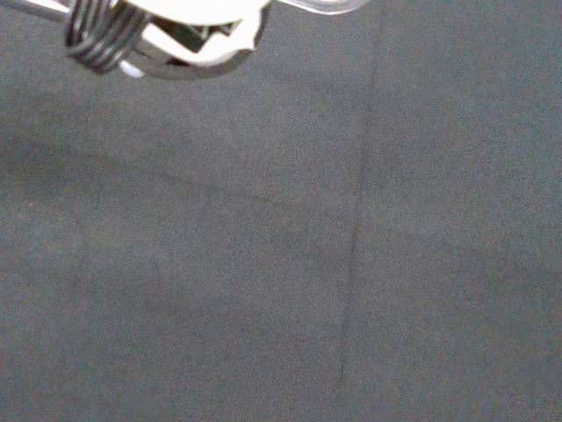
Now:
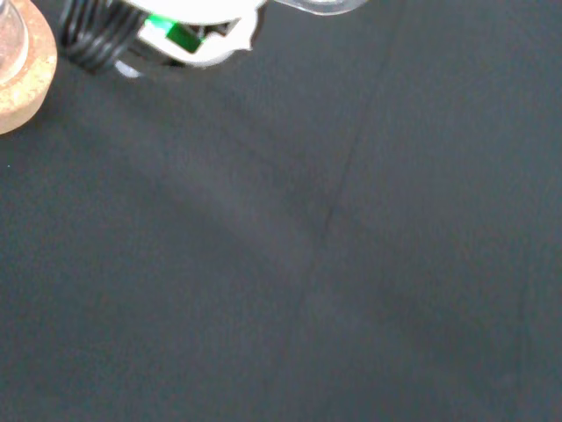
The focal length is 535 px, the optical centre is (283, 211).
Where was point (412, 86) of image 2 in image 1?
[433, 35]
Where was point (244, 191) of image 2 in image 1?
[216, 246]
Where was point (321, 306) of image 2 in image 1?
[381, 377]
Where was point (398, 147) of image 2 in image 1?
[437, 116]
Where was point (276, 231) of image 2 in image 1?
[278, 287]
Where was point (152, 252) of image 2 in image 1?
[87, 378]
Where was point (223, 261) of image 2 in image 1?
[203, 357]
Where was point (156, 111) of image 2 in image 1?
[63, 181]
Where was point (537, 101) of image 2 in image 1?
out of view
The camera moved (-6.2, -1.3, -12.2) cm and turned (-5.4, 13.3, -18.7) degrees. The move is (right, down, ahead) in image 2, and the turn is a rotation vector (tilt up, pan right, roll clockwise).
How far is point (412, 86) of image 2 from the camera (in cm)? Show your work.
Same point in image 1: (433, 35)
Lens distortion: small
With the camera's turn undone = (433, 35) rotated by (5.4, -13.3, 18.7) degrees = (365, 25)
Disparity in y = 25 - 86 = -61 px
Pixels from centre = 25 - 211 = -186 px
Depth = (focal length * move down - pixels from centre * move ahead) / disparity = (535 * (-1.3) - (-186) * (-12.2)) / (-61) = (-695.5 - 2269.2) / (-61) = -2964.7 / (-61) = 48.6 cm
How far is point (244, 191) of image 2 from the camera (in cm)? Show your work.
Same point in image 1: (216, 246)
Lens distortion: small
With the camera's turn undone = (216, 246) rotated by (5.4, -13.3, 18.7) degrees = (86, 151)
Disparity in x = 86 - 244 = -158 px
Pixels from centre = 86 - 283 = -197 px
Depth = (focal length * move right - pixels from centre * move ahead) / disparity = (535 * (-6.2) - (-197) * (-12.2)) / (-158) = (-3317 - 2403.4) / (-158) = -5720.4 / (-158) = 36.2 cm
